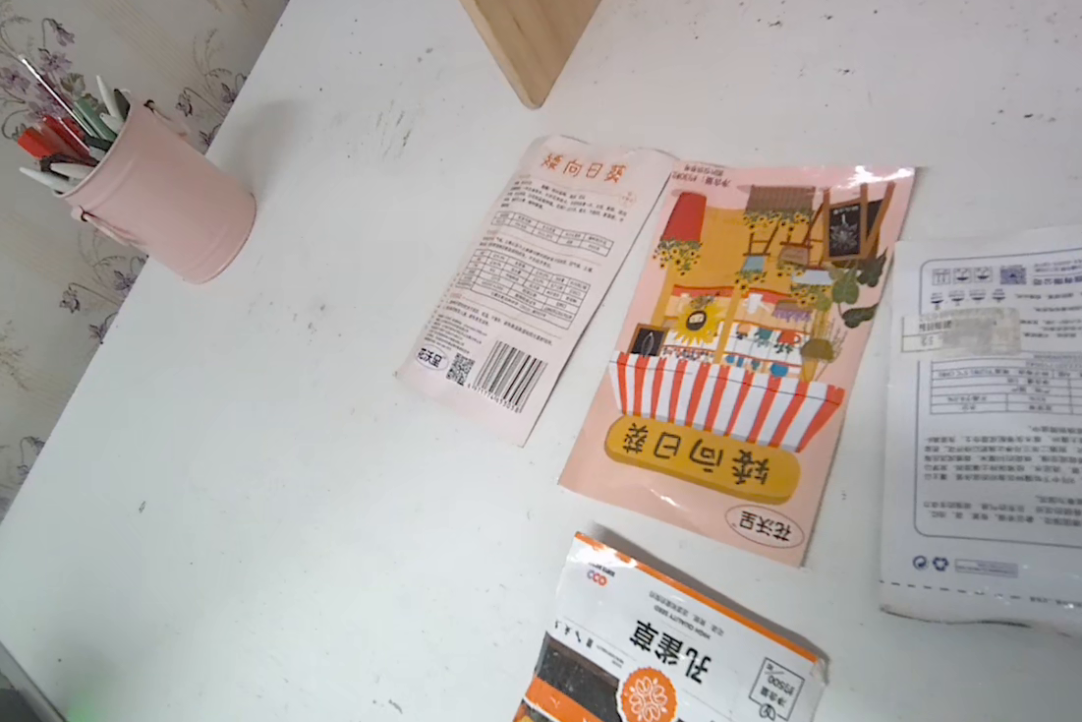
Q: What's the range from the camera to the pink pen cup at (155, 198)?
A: In this image, the depth of the pink pen cup at (155, 198) is roughly 50.6 cm.
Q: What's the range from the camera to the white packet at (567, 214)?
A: In this image, the depth of the white packet at (567, 214) is roughly 38.8 cm.
